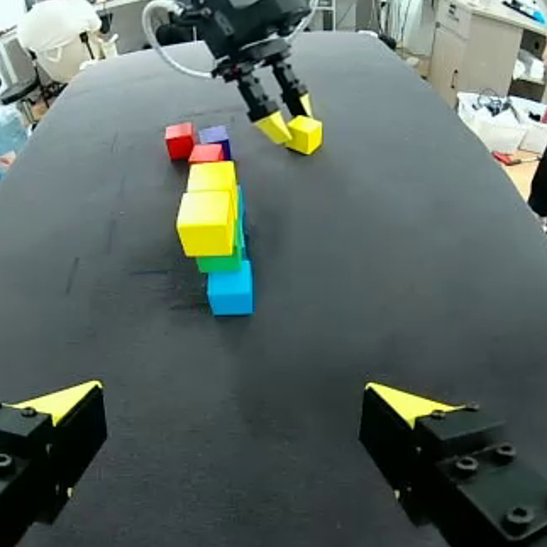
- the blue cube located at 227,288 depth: 9.8 in
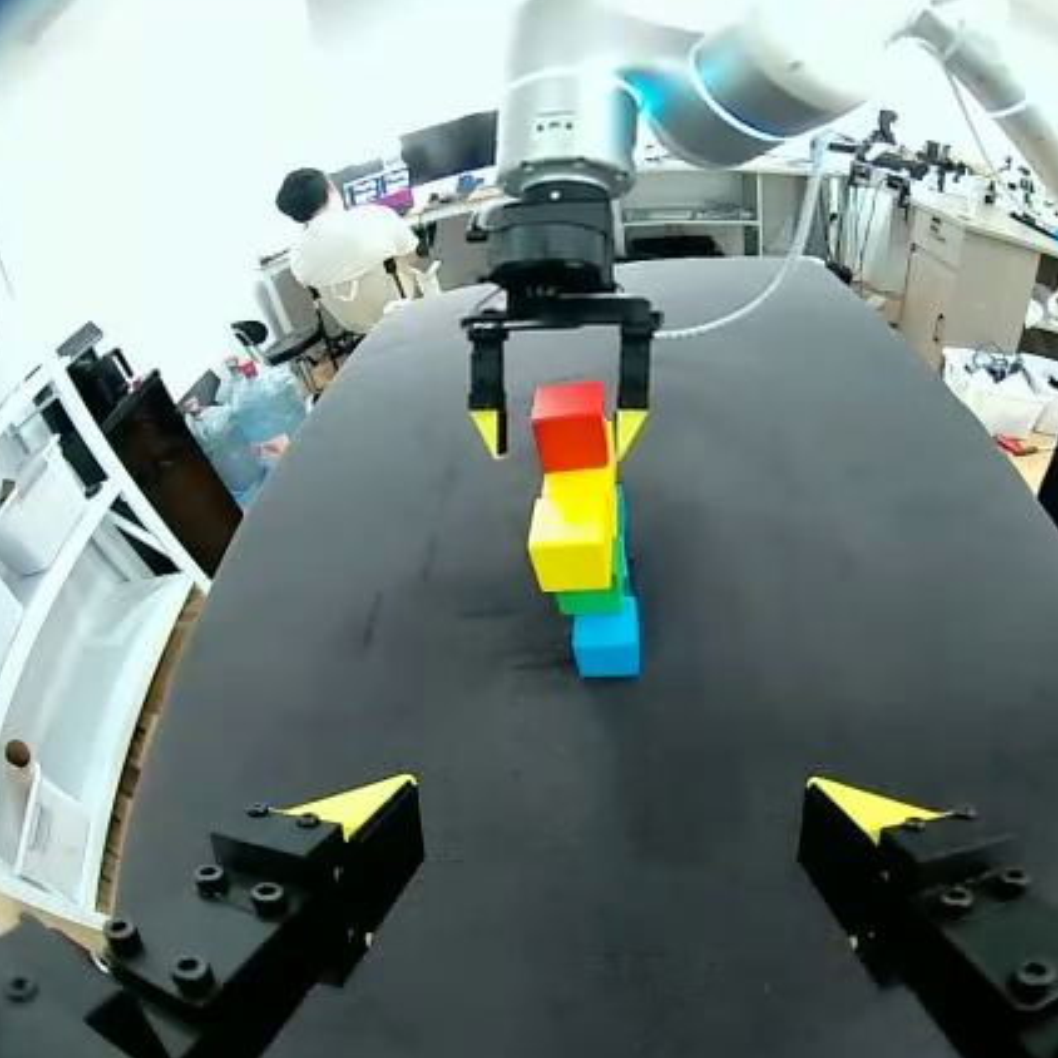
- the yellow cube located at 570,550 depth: 8.3 in
